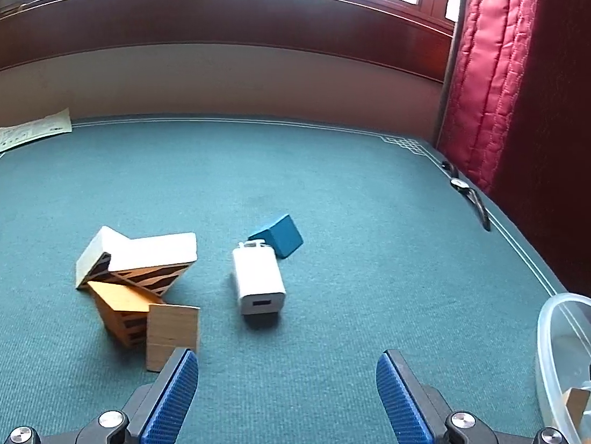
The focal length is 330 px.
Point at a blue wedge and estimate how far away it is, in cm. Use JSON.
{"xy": [279, 235], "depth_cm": 26.2}
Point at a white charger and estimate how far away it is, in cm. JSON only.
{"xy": [259, 281], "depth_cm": 21.2}
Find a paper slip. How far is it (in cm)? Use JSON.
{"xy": [29, 131], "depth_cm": 38.2}
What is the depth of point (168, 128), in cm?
43.3
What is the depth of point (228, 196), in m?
0.318
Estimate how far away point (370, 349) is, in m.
0.208
